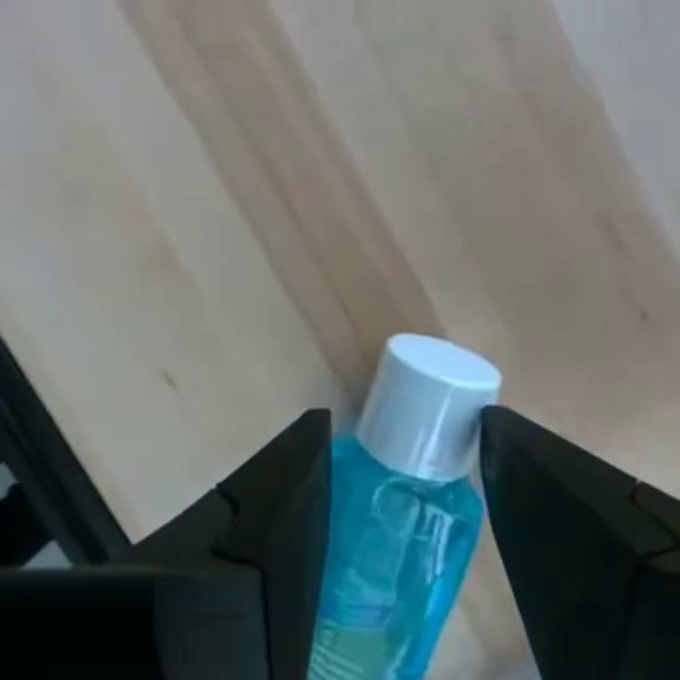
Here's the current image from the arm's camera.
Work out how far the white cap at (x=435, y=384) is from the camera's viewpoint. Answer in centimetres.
10.8 centimetres.
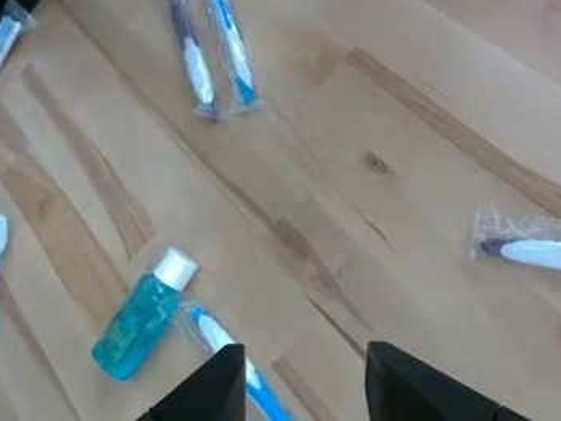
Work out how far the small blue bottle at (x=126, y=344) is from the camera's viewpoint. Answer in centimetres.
33.7 centimetres.
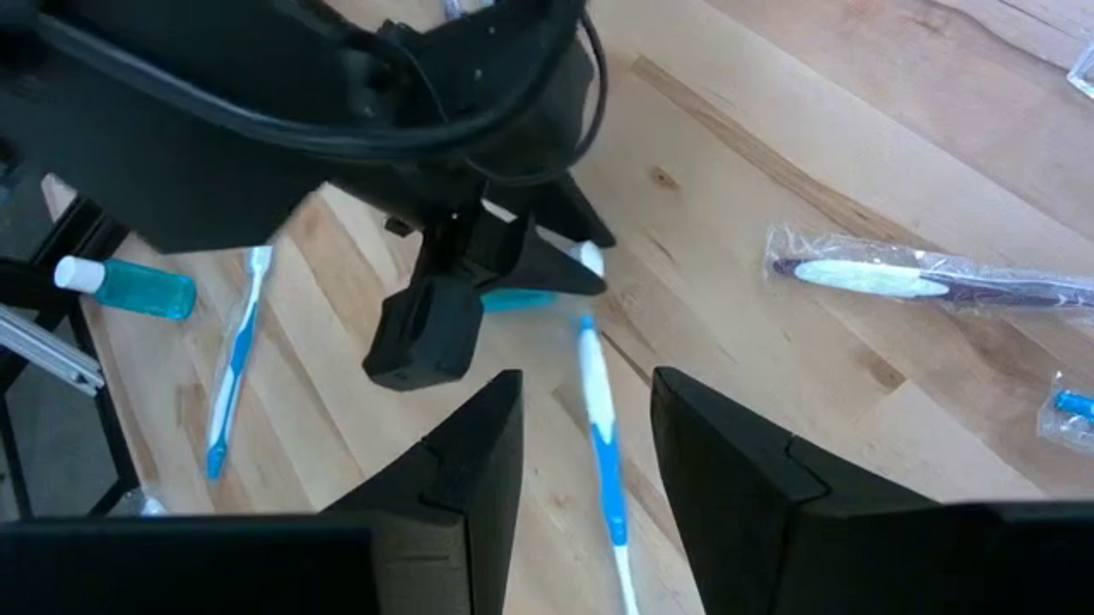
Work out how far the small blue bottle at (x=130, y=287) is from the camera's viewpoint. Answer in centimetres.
42.2 centimetres.
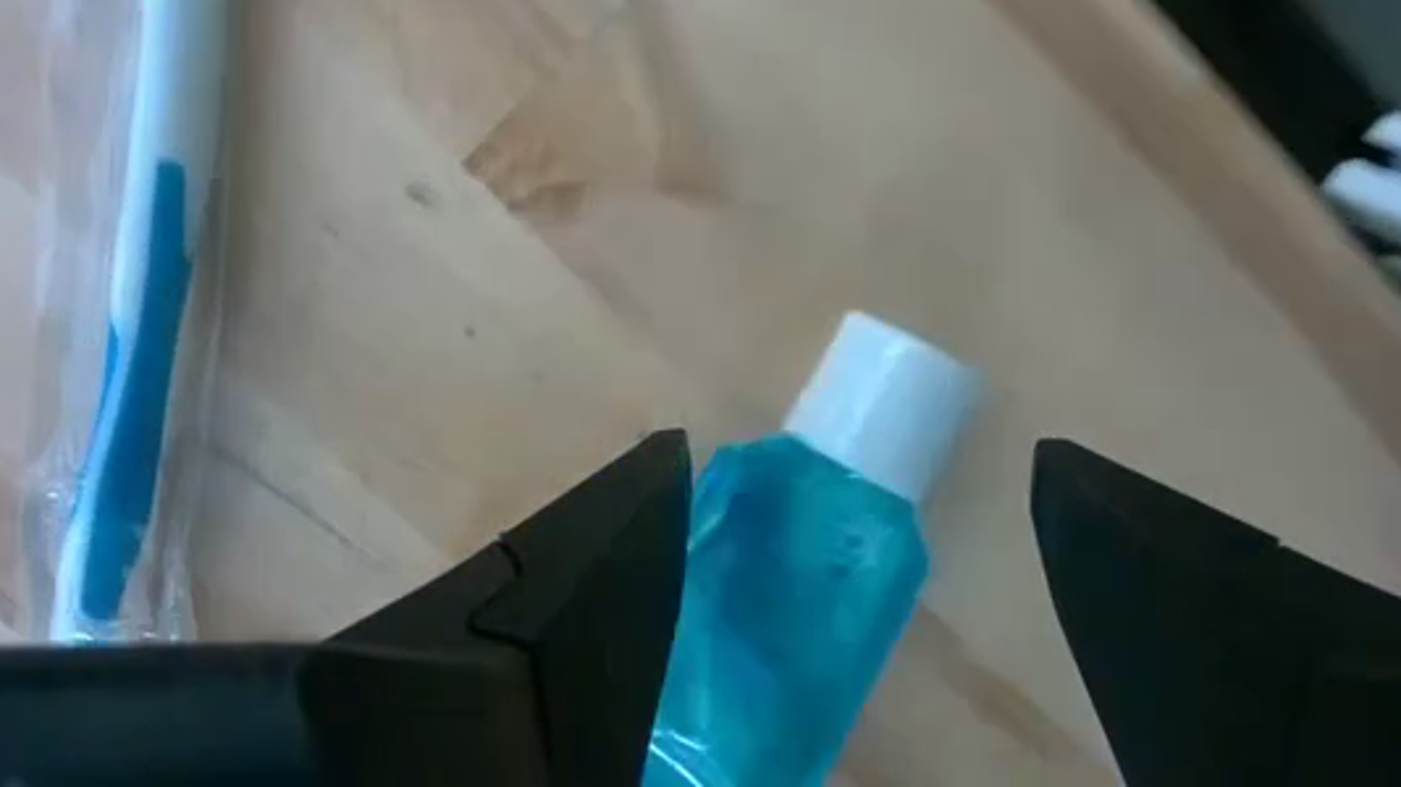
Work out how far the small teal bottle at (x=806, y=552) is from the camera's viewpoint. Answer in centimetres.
11.9 centimetres.
